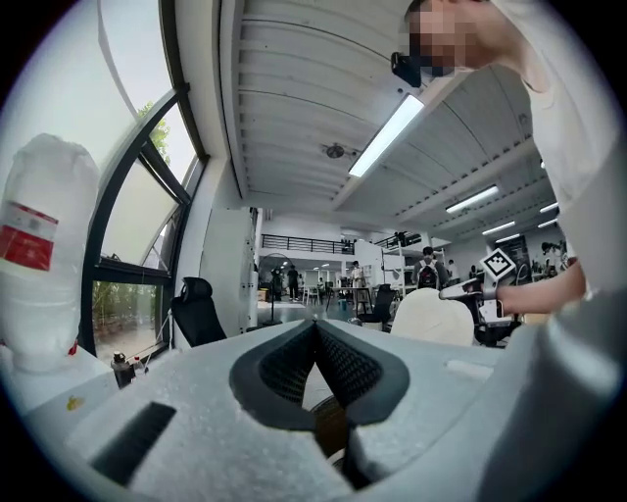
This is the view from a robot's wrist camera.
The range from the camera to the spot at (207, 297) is 0.99 m.
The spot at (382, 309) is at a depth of 2.68 m.
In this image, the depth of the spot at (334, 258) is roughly 5.05 m.
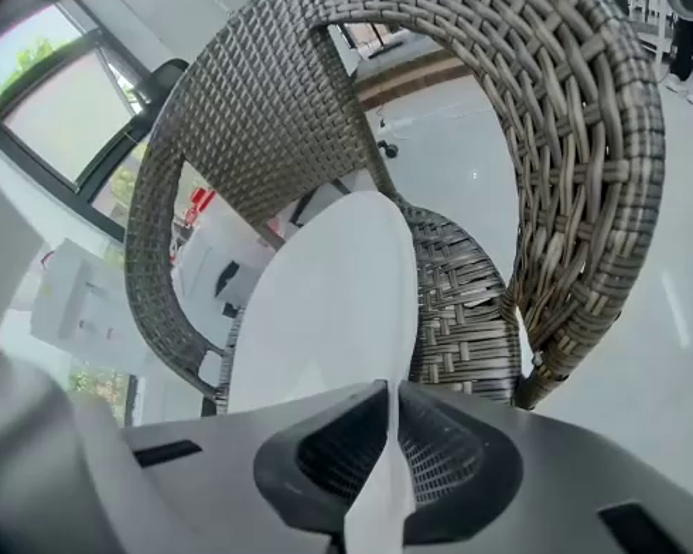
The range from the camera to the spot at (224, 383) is 0.30 m.
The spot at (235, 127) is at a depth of 0.26 m.
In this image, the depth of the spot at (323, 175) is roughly 0.29 m.
